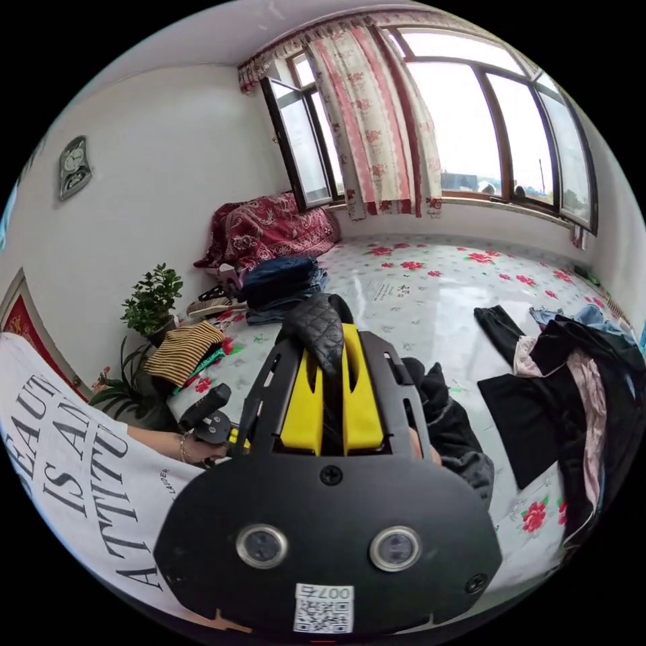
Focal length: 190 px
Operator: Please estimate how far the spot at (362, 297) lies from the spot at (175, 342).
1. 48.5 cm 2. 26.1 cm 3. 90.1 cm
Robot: 3.
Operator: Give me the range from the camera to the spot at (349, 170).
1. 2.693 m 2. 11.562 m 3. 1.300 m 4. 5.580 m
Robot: 3.
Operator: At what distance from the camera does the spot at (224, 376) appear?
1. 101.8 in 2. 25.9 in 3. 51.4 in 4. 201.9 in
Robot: 2.
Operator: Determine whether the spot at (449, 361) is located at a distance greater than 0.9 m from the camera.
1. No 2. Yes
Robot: 1.
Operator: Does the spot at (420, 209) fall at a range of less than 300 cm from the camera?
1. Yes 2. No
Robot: 1.
